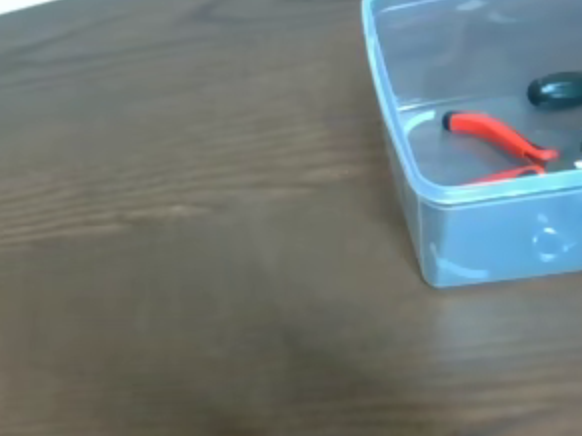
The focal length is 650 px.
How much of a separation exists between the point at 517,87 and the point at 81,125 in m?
0.34

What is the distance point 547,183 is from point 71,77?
0.44 metres

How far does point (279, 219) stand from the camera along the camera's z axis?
1.479ft

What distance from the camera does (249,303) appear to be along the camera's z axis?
0.41m

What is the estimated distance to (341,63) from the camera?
552 mm

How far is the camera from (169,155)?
508 millimetres

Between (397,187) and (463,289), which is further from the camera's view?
(397,187)

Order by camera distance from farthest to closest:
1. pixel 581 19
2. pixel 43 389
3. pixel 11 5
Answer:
pixel 11 5 → pixel 581 19 → pixel 43 389

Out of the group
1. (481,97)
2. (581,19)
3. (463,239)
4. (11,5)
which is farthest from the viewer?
(11,5)

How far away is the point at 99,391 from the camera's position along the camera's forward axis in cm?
37.9

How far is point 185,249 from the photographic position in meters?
0.44

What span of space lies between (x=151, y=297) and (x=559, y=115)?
0.30 meters

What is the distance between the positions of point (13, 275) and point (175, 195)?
13.2 centimetres

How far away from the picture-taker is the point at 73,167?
0.51 m

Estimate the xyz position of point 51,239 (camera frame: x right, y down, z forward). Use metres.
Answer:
(-0.179, 0.015, 0.466)

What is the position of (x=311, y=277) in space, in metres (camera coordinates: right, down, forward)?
(0.011, 0.038, 0.416)

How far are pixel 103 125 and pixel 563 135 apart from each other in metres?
0.35

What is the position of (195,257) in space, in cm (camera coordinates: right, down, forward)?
(-6.6, 2.7, 43.8)

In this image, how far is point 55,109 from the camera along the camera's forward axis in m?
0.57

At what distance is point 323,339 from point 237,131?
7.82 inches

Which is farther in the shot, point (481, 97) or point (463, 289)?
point (481, 97)

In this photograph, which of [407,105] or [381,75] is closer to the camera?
[381,75]

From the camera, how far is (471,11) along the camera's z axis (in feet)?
1.47
